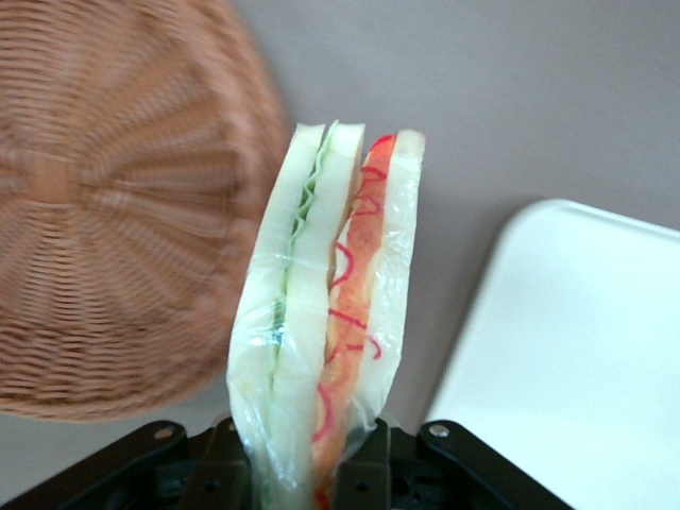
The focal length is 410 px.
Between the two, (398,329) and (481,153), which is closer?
(398,329)

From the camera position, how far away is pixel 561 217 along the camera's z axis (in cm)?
26.1

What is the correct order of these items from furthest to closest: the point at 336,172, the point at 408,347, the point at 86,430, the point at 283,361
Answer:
the point at 86,430 > the point at 408,347 > the point at 336,172 > the point at 283,361

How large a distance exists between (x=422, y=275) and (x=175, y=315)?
0.167 m

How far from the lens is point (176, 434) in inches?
4.39

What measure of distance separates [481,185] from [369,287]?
173 mm

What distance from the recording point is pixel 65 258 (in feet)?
0.872

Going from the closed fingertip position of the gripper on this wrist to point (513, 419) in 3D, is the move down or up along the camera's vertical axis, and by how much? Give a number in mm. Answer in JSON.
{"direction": "down", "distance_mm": 69}

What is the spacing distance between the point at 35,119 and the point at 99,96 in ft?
0.137

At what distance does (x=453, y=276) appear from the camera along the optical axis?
0.913 feet

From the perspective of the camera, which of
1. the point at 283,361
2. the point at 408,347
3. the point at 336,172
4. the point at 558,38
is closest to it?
the point at 283,361

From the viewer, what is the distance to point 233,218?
0.253 metres

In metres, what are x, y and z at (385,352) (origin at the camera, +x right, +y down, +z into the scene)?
(0.011, 0.024, 0.110)

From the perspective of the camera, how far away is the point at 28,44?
0.226 m

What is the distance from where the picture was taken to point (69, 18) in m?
0.222

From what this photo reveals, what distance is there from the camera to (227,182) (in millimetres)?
249

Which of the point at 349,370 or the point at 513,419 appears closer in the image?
the point at 349,370

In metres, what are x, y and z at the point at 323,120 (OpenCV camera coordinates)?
(-0.012, -0.084, 0.246)

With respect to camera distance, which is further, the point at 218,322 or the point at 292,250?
the point at 218,322

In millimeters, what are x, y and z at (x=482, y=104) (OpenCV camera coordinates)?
(83, -92, 243)

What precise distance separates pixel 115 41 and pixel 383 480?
10.00 inches

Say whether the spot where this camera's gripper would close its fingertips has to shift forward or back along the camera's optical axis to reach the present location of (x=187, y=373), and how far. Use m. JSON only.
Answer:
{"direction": "forward", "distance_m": 0.088}

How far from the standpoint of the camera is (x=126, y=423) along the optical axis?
1.053ft

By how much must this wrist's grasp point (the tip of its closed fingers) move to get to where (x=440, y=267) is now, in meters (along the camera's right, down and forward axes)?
(0.077, -0.048, 0.113)

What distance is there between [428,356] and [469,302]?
0.163ft

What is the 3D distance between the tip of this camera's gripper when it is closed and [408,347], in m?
0.146

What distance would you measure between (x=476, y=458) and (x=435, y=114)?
0.199 m
